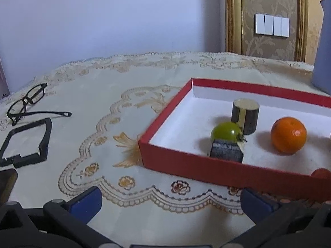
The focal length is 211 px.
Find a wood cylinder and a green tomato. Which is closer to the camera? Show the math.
Wood cylinder: at (245, 112), depth ≈ 23.3 cm
Green tomato: at (226, 131), depth ≈ 20.5 cm
Compare the depths: 20.5 < 23.3
Closer to the camera: green tomato
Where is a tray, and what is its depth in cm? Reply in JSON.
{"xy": [262, 177], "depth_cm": 16.2}
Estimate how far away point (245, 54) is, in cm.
83.2
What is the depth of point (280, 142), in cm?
20.7
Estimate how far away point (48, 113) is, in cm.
31.8
